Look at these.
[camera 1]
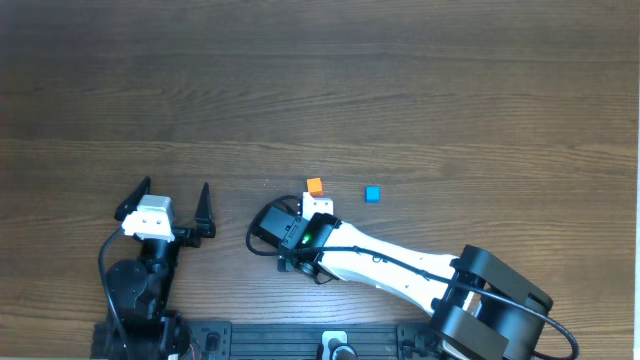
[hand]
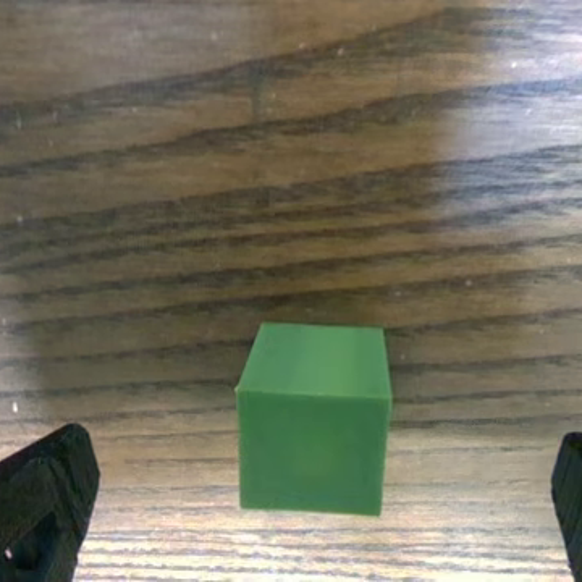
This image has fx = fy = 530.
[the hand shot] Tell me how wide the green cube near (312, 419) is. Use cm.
Approximately 2.5 centimetres.
